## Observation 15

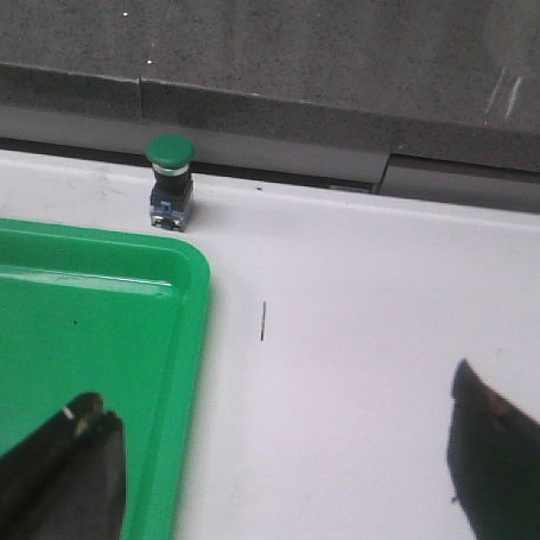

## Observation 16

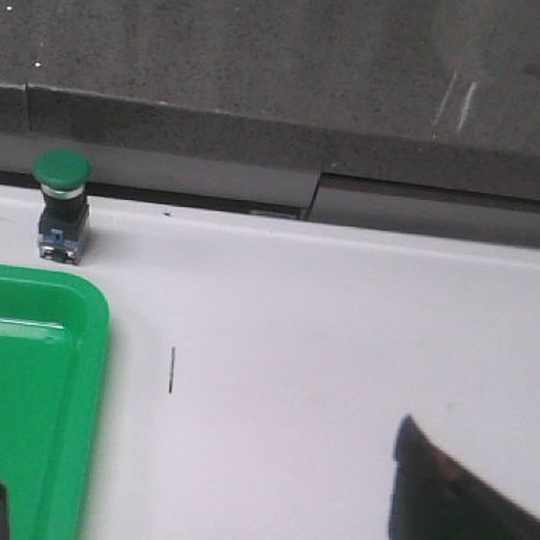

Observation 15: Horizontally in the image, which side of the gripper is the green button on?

left

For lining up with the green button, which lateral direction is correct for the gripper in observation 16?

left

